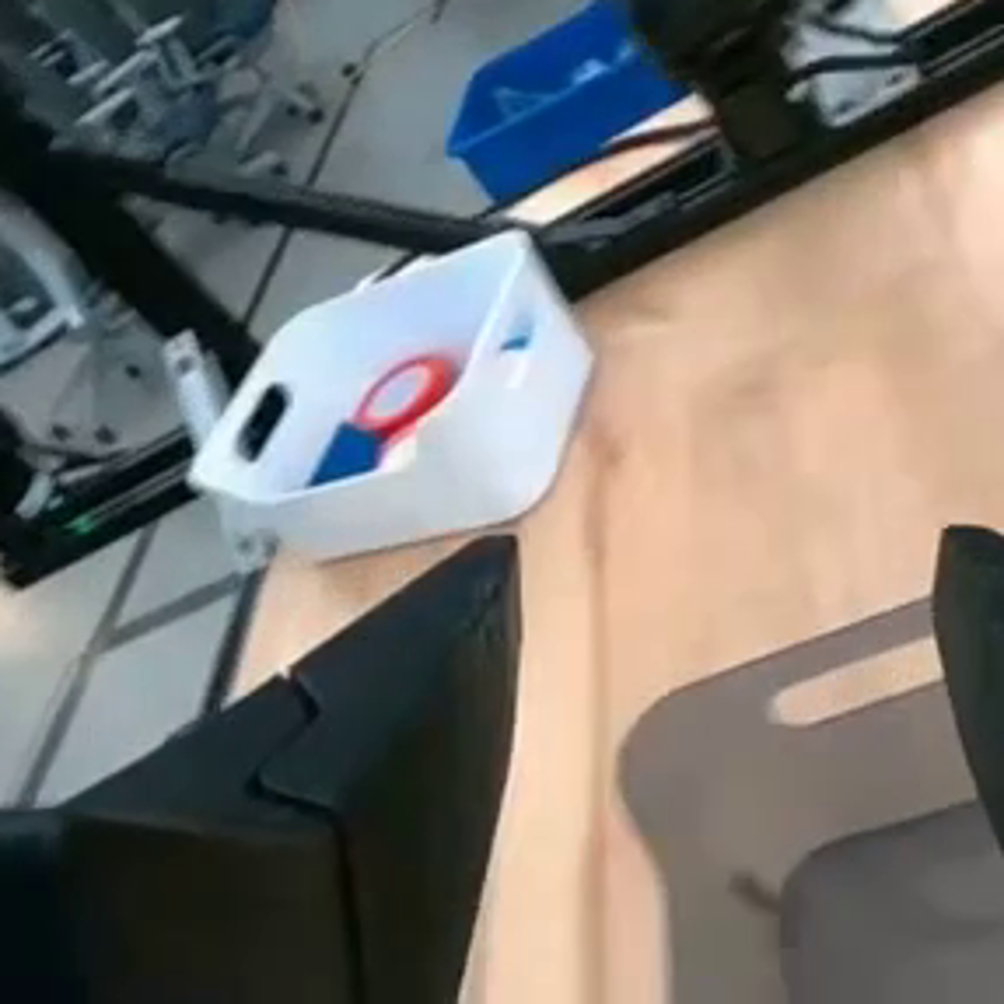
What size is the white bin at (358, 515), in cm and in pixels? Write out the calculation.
Real span ~ 21.9 cm
Edge pixels: (202, 492), (584, 346)
Span in pixels = sqrt((584 - 202)**2 + (492 - 346)**2) = 409 px
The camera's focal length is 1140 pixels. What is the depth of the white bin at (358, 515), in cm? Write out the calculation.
Distance = focal length * real span / span in pixels = 1140 * 21.9 / 409 = 61.0 cm
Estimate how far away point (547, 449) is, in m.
0.567
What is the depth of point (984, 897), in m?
0.313
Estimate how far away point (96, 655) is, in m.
2.531
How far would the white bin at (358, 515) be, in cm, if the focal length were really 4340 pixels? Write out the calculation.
Distance = focal length * real span / span in pixels = 4340 * 21.9 / 409 = 232.4 cm
